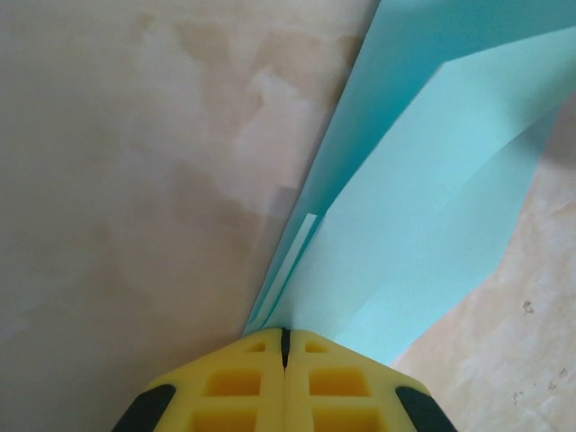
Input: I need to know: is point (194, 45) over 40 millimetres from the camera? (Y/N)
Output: Y.
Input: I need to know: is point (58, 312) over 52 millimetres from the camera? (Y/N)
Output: Y.
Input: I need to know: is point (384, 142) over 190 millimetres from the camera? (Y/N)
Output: N.
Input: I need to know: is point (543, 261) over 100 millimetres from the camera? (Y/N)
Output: Y.
